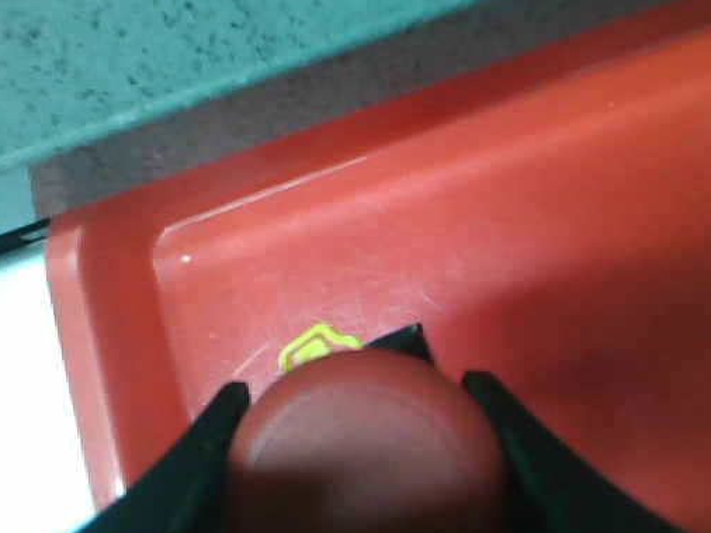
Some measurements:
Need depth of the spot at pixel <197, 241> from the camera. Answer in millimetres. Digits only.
242

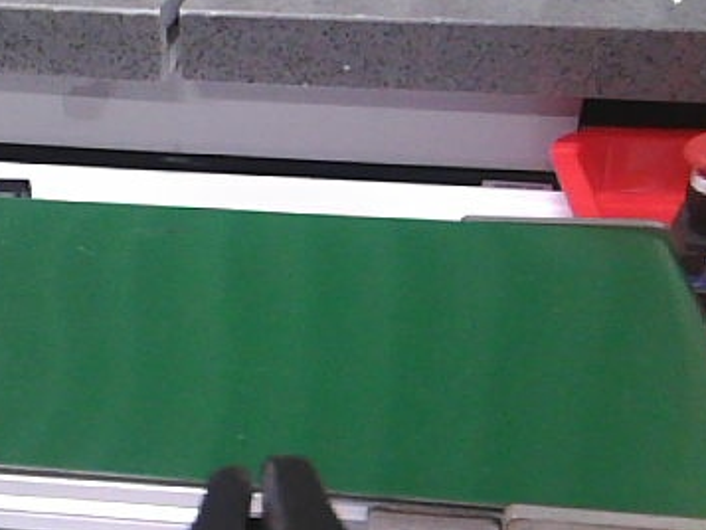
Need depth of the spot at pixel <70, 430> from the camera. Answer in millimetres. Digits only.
262

